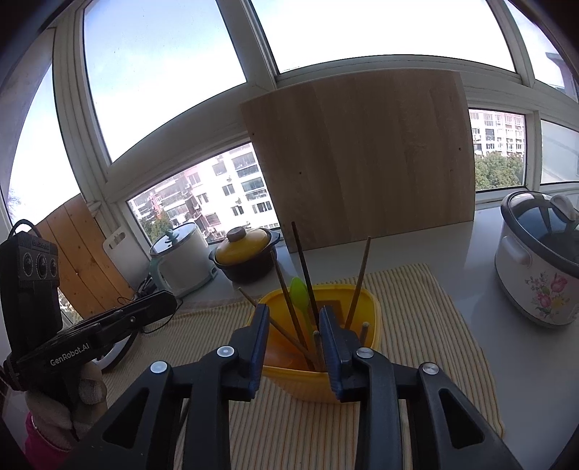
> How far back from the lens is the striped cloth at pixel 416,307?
33.9cm
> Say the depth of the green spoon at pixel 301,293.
26.5cm
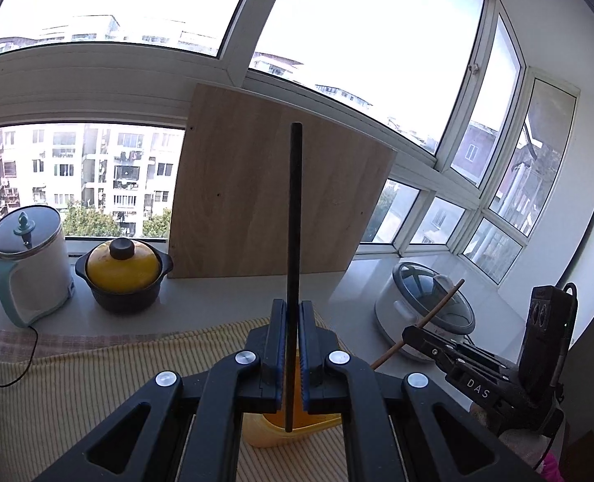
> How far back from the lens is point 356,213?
71.3cm
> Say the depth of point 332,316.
61.3cm
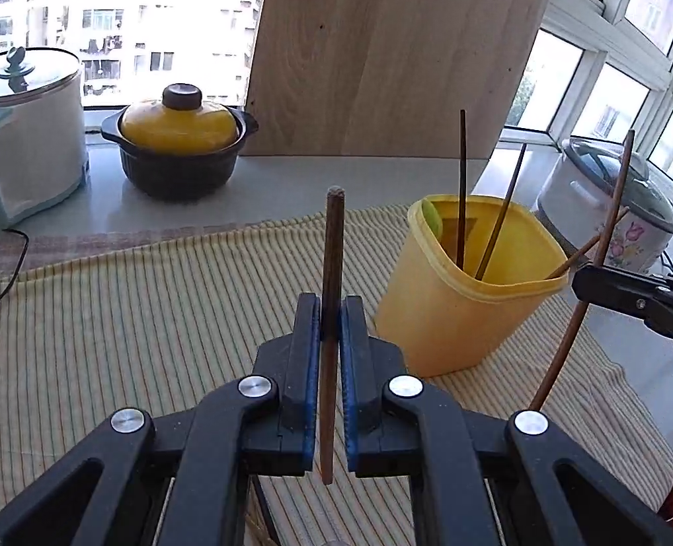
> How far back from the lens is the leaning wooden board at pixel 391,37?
53.5cm
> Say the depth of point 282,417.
8.0cm
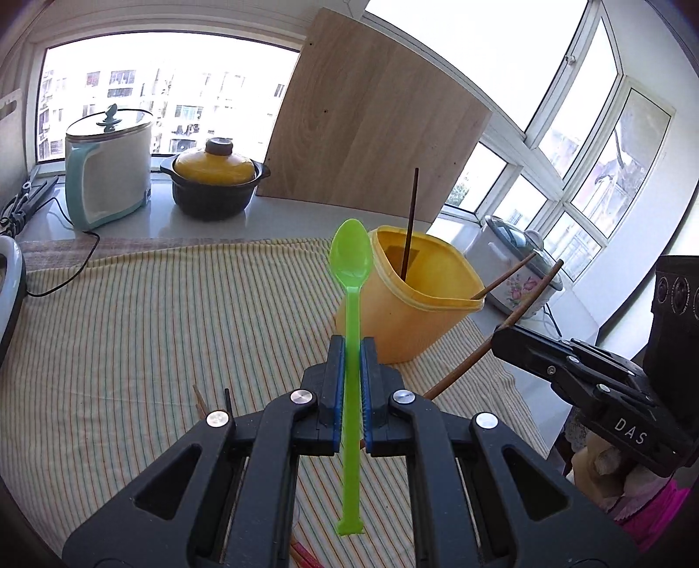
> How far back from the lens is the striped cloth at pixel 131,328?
21.9cm
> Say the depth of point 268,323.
31.3cm
